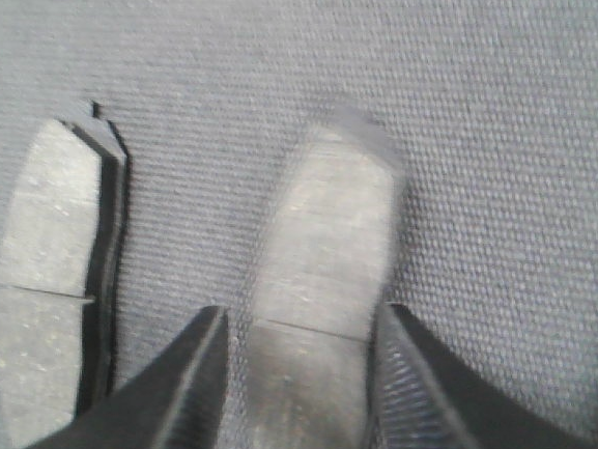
### What depth does the camera see pixel <5, 95> at? Give it in centimetres.
18.1 cm

### Give the depth of pixel <160, 361> relative to the camera. Give it in centimetres.
9.2 cm

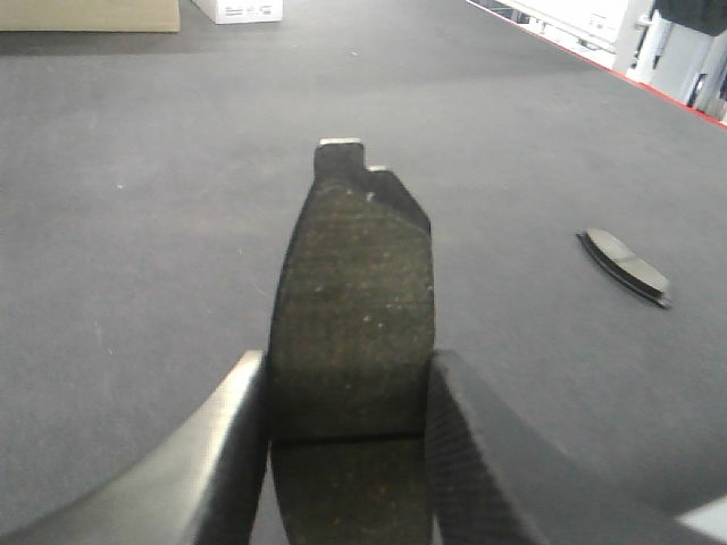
### What depth does the camera see pixel <295, 241> at? Give it in centimetres.
11.6 cm

### Give the depth of pixel <660, 349> relative to the camera. Give it in centimetres.
47.2 cm

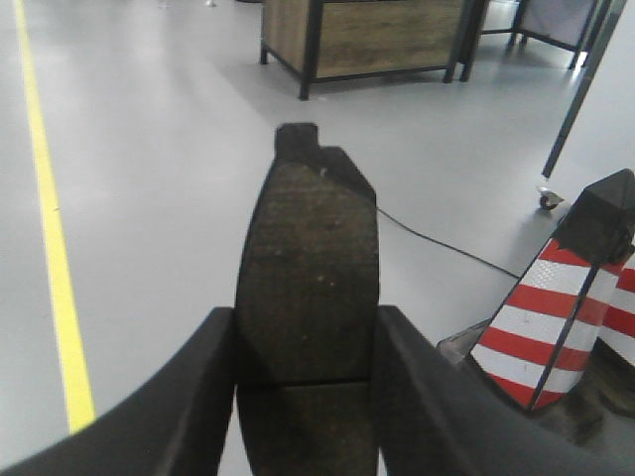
### What depth does the camera see pixel <477, 221> at? Give it in centimetres.
197.0 cm

### Give the depth of pixel <280, 292> relative to the camera. Give it in centimetres.
11.1 cm

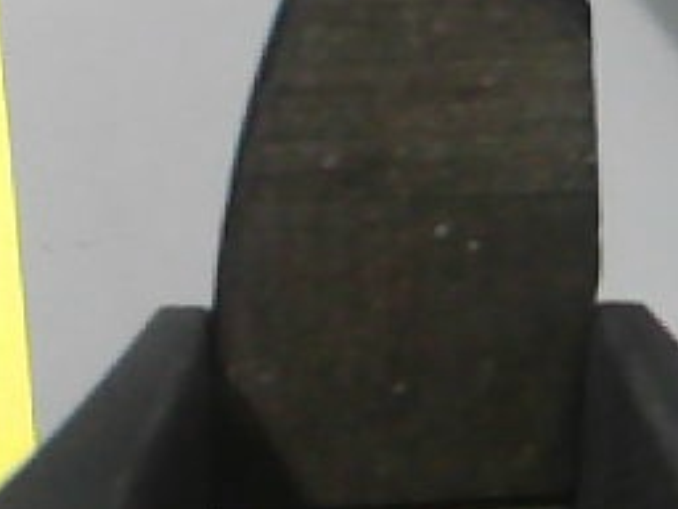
### What depth does the camera see pixel <568, 306> at? Give it in centimetres.
11.5 cm

### Give the depth of pixel <207, 46> relative to the camera. Give it in centimetres.
187.8 cm

